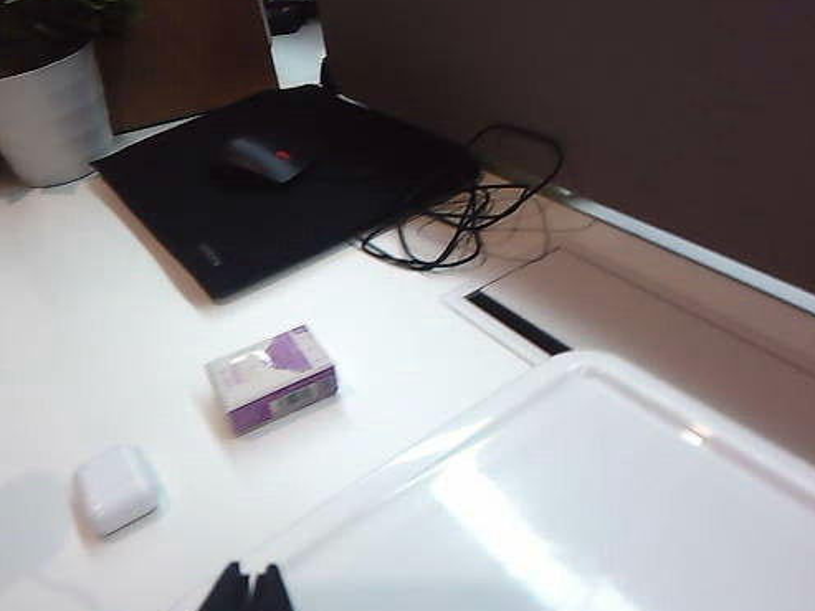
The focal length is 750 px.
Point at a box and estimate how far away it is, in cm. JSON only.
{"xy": [273, 378], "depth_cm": 47.3}
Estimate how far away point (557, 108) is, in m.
0.559
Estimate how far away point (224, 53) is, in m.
0.934
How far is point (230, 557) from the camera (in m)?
0.404
